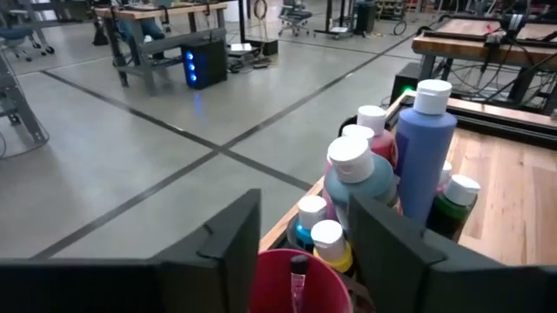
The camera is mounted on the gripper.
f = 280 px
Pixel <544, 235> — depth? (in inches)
roughly 14.2in
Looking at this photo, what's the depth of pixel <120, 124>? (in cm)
roughly 257.1cm
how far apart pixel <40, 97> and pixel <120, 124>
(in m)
roughly 1.399m
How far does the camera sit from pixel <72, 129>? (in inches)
roughly 97.8in
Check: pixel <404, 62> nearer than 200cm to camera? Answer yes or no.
no
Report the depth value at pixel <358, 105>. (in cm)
roughly 291.2cm
